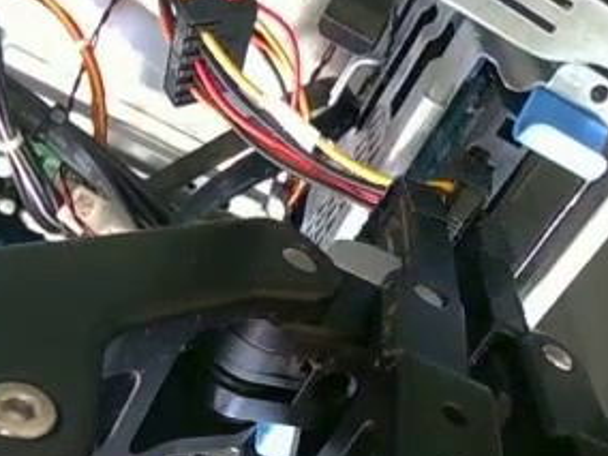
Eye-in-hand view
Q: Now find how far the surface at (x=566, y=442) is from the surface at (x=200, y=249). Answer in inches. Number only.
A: 2.0
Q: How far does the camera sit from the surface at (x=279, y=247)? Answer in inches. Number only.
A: 4.5
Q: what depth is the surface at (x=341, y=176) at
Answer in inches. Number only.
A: 6.4
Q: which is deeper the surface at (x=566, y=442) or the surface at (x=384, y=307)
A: surface at (x=384, y=307)
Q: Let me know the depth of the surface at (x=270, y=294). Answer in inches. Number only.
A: 4.2
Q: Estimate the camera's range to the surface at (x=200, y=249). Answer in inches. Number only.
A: 4.1
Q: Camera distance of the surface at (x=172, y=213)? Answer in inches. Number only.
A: 10.6
